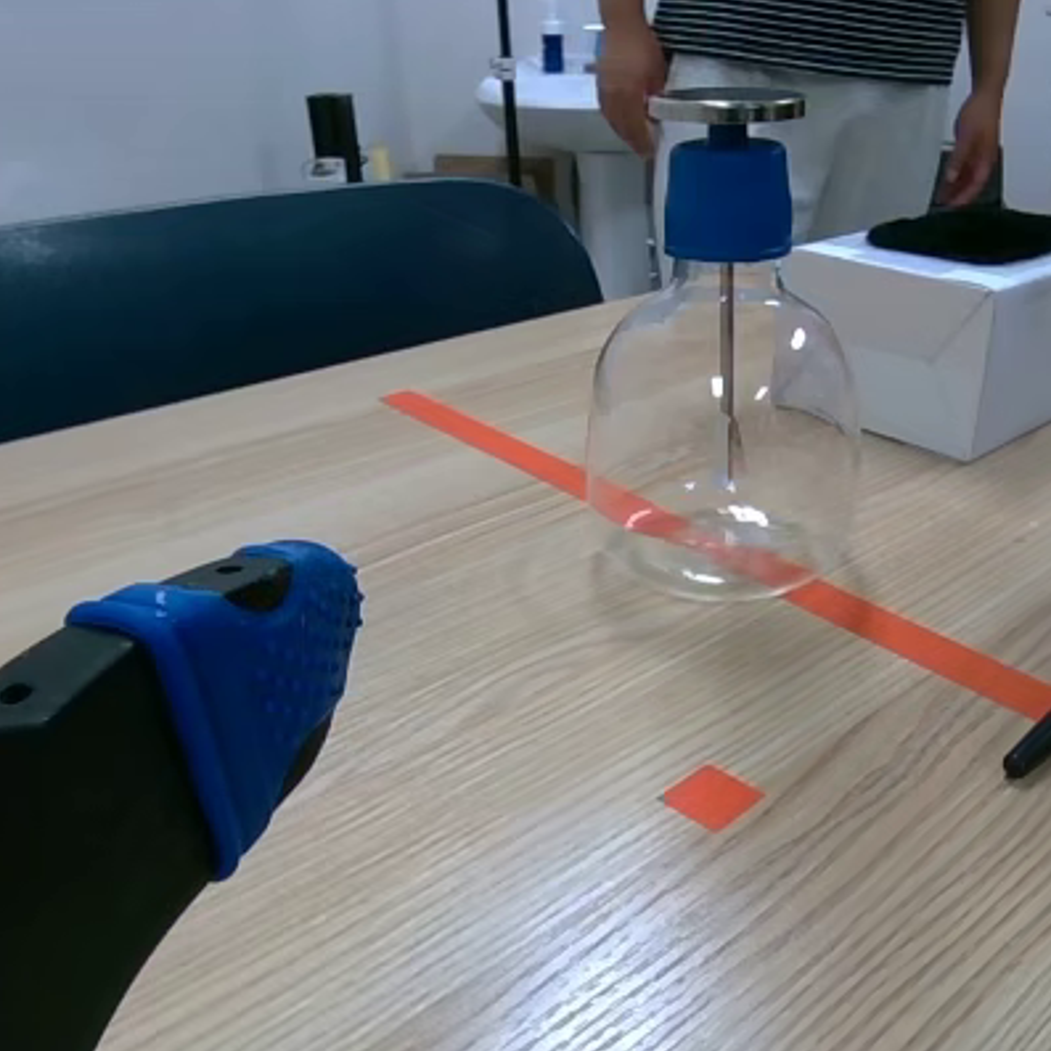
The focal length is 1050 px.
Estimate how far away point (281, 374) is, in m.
0.582
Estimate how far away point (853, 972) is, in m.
0.219
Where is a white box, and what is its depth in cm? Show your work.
Location: (967, 353)
Edge pixels: (966, 264), (968, 458)
Span in pixels = sqrt((968 - 966)^2 + (458 - 264)^2) = 194 px
Physical span: about 8.1 cm
Distance from the camera = focal length * physical span / span in pixels = 1050 * 8.1 / 194 = 43.8 cm
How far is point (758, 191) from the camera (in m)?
0.304
